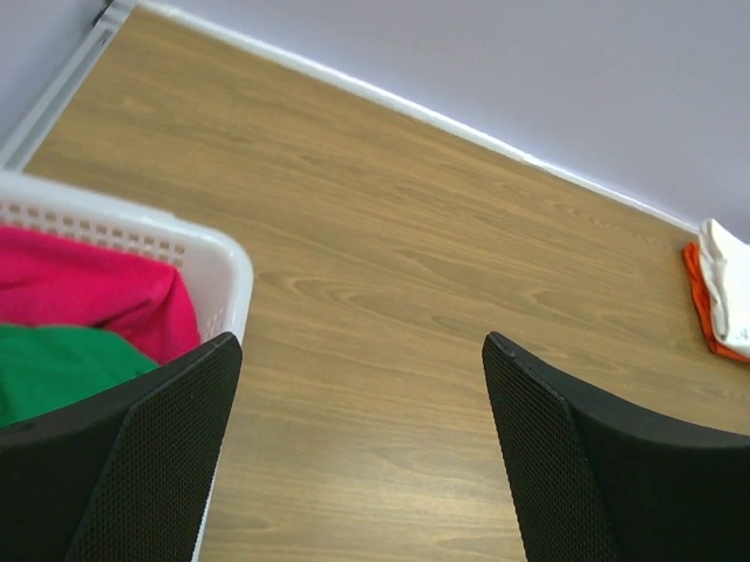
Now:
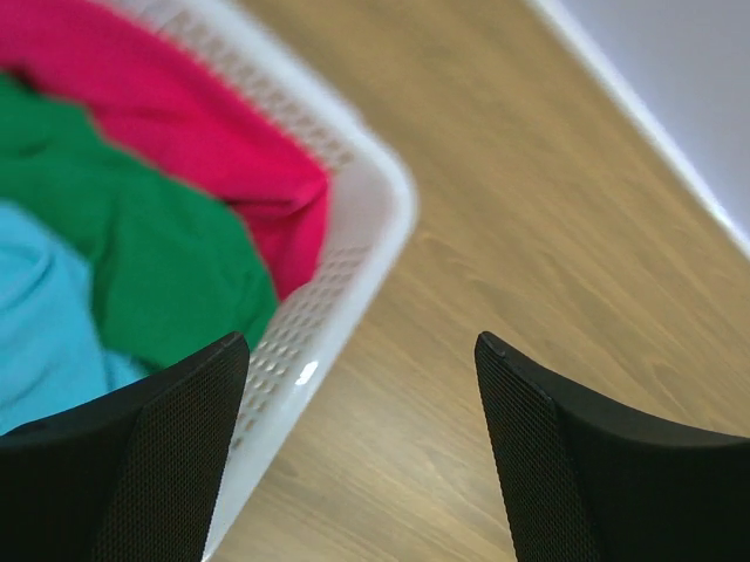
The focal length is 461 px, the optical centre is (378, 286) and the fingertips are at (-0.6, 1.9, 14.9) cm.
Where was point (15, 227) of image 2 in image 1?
out of view
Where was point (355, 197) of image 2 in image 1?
[204, 273]
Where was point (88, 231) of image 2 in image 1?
out of view
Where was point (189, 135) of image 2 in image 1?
[41, 289]
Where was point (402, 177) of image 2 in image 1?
[229, 242]
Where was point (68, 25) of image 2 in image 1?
out of view
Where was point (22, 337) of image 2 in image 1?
out of view
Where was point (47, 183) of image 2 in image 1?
out of view
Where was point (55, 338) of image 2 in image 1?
out of view
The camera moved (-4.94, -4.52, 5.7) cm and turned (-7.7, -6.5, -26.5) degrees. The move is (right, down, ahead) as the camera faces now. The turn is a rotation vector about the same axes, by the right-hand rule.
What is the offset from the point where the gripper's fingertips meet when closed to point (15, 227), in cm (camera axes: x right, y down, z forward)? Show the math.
Same point in image 1: out of view, so can't triangulate
Depth by eye ~ 19.5 cm
Right of the camera ~ -15.6 cm
Down from the camera ~ -2.5 cm
From the fingertips = (right, down, depth) - fingertips = (-15.6, -2.5, 19.5) - (-0.6, 1.9, 14.9) = (-15.0, -4.4, 4.6) cm
Between the fingers? no
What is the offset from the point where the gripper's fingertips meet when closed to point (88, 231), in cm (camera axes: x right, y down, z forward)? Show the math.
Same point in image 1: out of view, so can't triangulate
Depth by eye ~ 21.8 cm
Right of the camera ~ -13.9 cm
Down from the camera ~ -2.7 cm
From the fingertips = (right, down, depth) - fingertips = (-13.9, -2.7, 21.8) - (-0.6, 1.9, 14.9) = (-13.3, -4.6, 6.9) cm
Between the fingers? no
